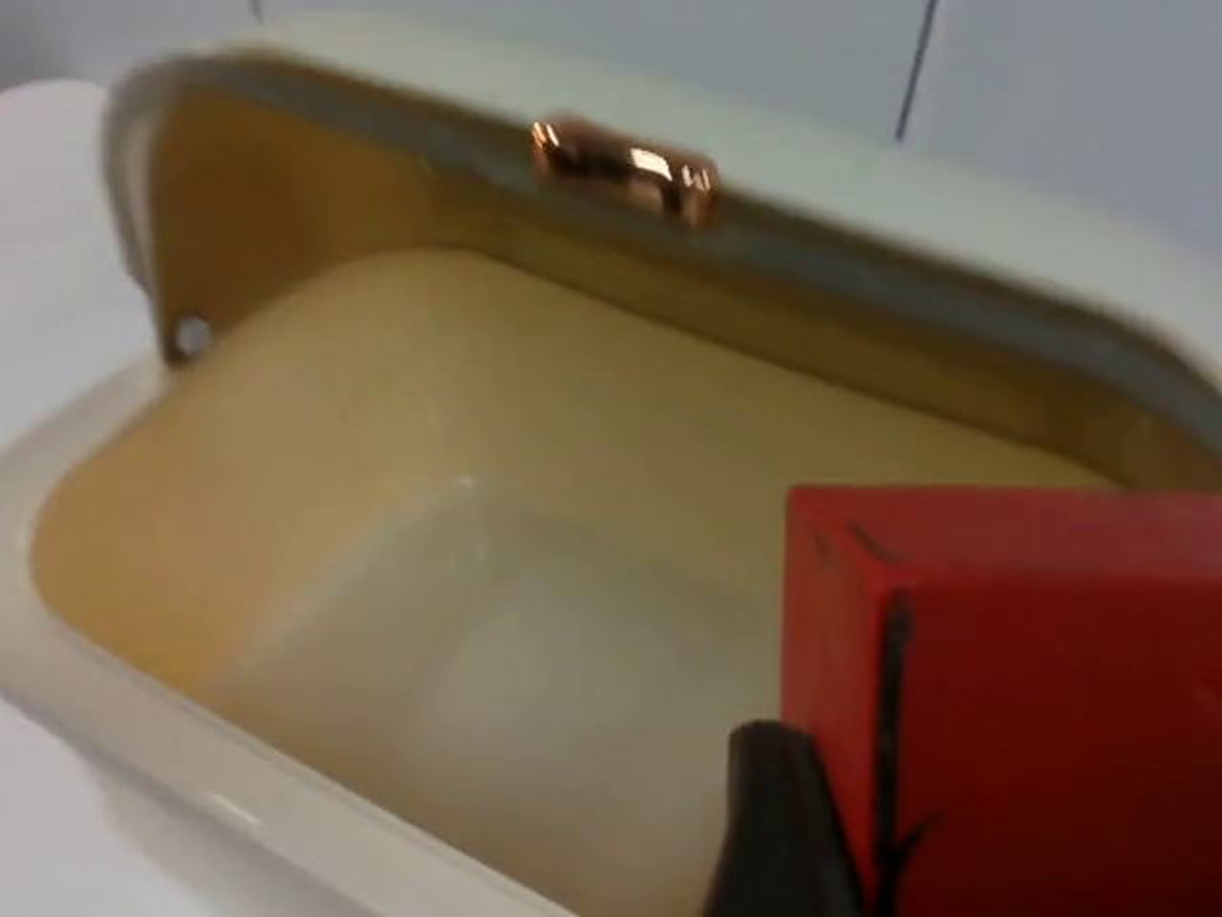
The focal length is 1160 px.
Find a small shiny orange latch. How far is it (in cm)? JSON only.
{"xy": [669, 182], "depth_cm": 27.0}
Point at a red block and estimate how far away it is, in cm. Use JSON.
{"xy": [1003, 682], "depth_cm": 8.9}
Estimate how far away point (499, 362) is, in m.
0.485
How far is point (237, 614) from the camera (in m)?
0.456
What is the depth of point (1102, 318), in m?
0.243
